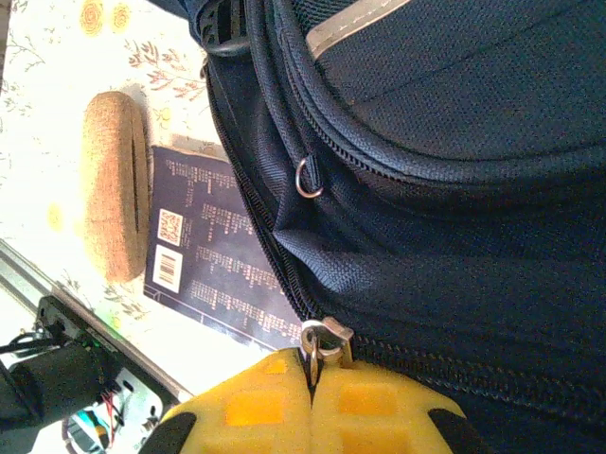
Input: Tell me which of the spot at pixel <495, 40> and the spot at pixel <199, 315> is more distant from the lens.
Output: The spot at pixel <199, 315>
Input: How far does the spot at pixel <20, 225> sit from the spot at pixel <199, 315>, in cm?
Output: 28.6 cm
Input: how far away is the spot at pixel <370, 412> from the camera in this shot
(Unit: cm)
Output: 7.2 cm
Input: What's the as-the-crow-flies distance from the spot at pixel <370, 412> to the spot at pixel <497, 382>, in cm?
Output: 3.1 cm
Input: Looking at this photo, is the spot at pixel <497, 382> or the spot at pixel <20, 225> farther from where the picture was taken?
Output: The spot at pixel <20, 225>
